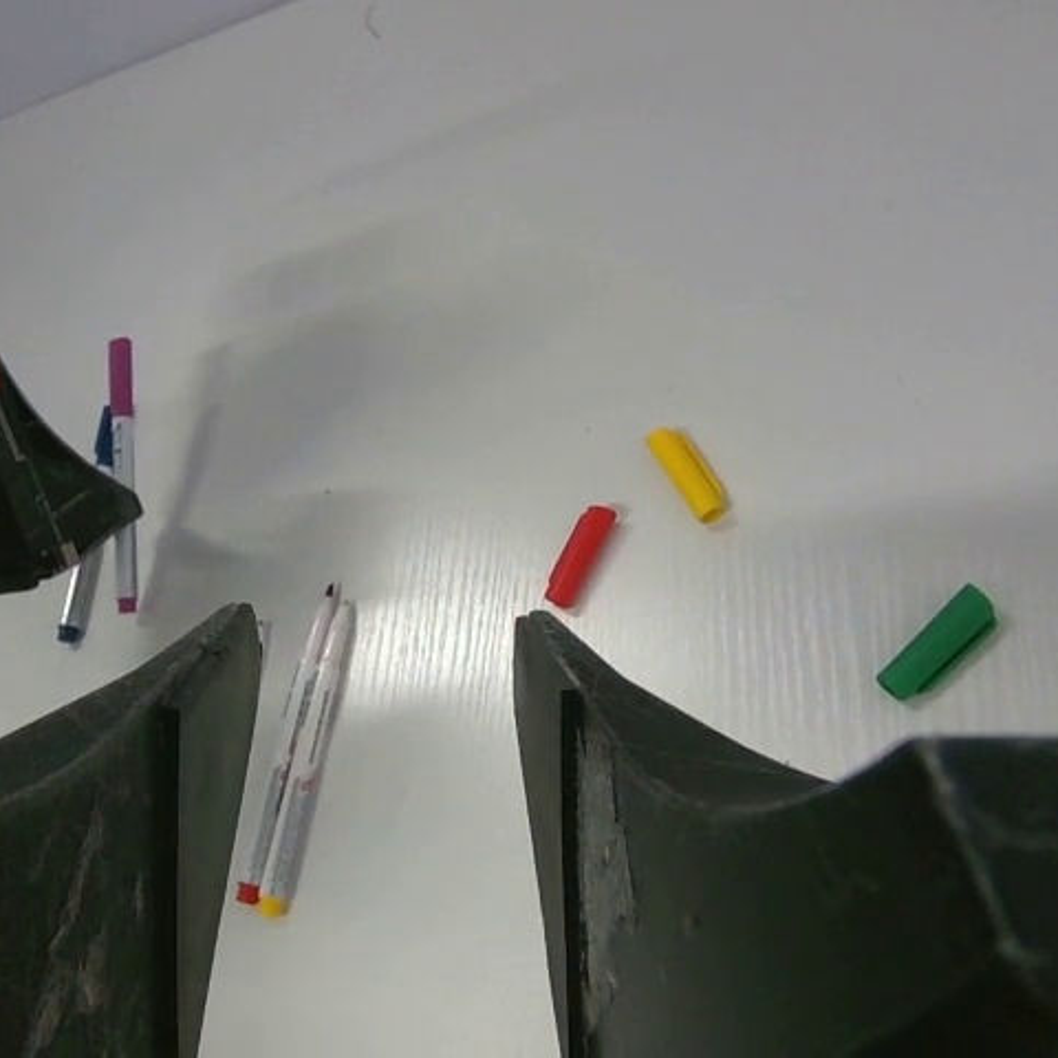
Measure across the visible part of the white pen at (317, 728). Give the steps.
Real size: about 12.7 cm
Opposite edges: (271, 915), (349, 605)
Size in the image = sqrt((349 - 271)^2 + (915 - 605)^2) = 320 px
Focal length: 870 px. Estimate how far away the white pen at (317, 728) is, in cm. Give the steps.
Distance = focal length * real size / size in the image = 870 * 12.7 / 320 = 34.5 cm
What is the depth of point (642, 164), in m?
0.409
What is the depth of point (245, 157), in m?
0.557
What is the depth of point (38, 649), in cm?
46.0
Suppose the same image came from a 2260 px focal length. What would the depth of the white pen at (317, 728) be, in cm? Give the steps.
Distance = focal length * real size / size in the image = 2260 * 12.7 / 320 = 89.7 cm
